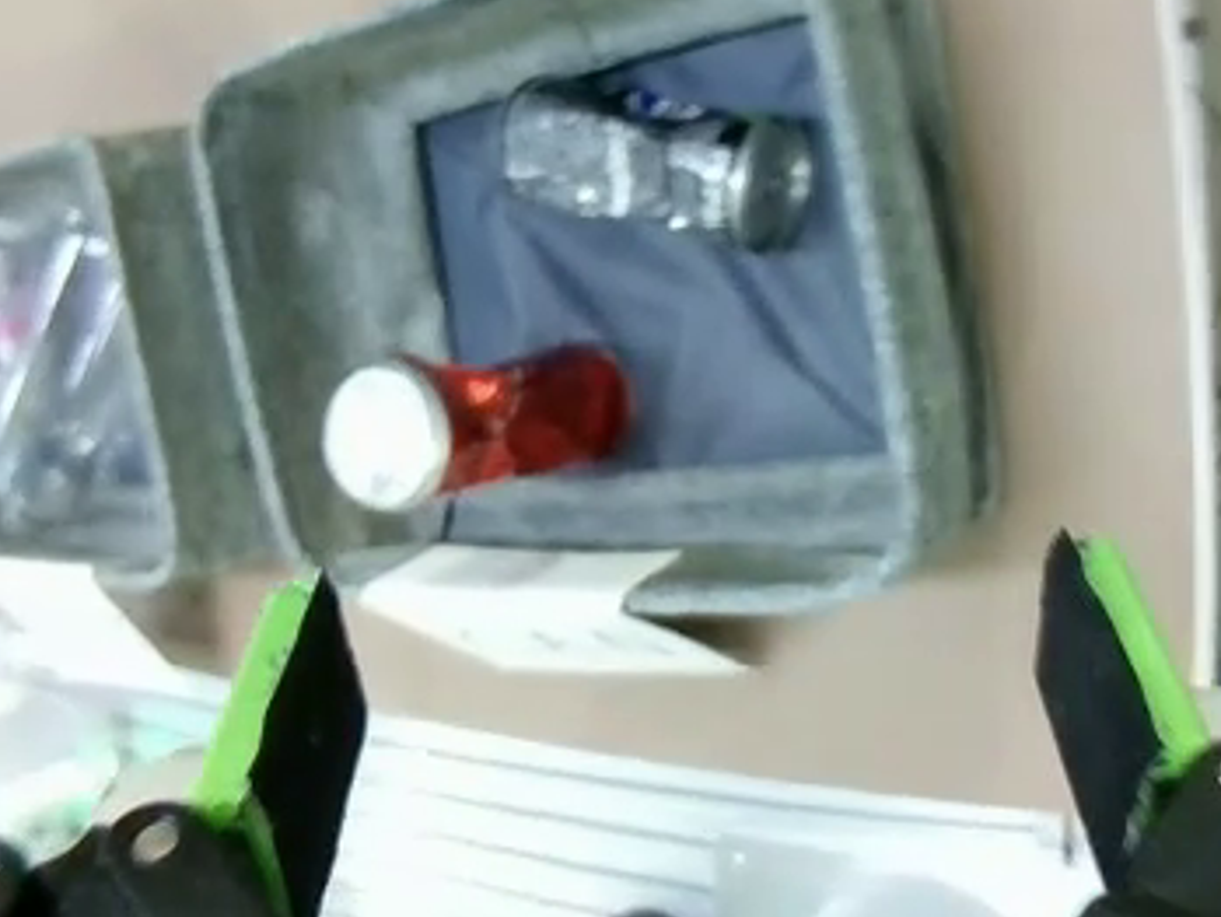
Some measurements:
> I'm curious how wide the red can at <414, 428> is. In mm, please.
42 mm
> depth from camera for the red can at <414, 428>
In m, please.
0.417 m
